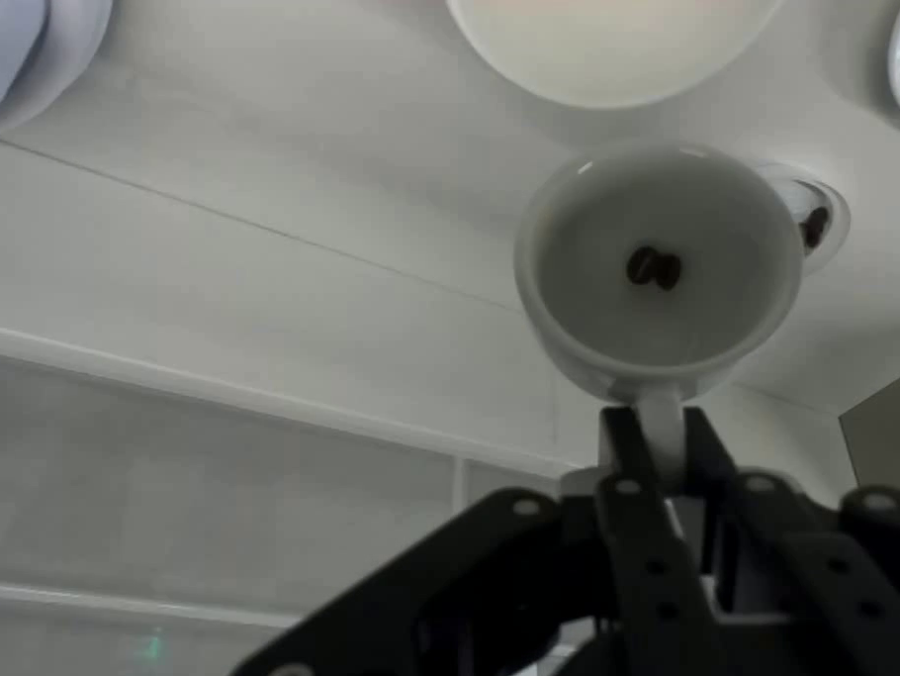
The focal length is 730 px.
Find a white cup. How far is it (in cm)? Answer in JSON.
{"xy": [646, 342], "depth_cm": 19.9}
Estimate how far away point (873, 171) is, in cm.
37.8
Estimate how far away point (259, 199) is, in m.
0.384
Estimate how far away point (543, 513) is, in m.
0.117
